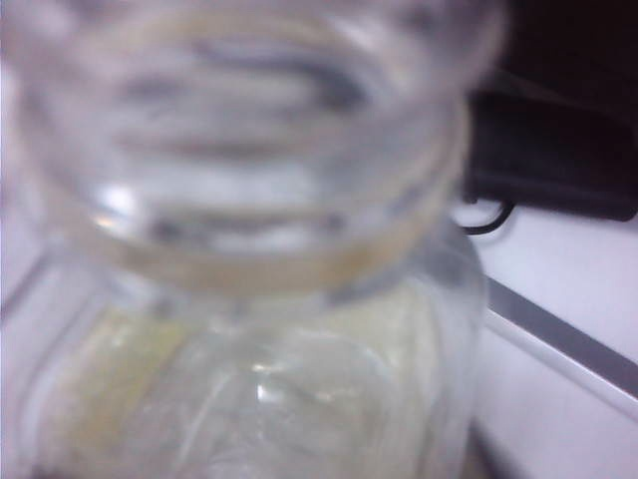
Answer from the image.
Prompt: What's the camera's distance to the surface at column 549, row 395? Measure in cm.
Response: Its depth is about 19 cm.

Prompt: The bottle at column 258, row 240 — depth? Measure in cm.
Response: Roughly 22 cm from the viewpoint.

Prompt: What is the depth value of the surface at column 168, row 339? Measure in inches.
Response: Its depth is about 8 in.

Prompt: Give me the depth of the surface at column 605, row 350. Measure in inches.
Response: 8 in or so.

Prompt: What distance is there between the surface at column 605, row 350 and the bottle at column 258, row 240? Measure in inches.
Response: It comes to 7 in.

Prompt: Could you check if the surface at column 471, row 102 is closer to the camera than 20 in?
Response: Yes

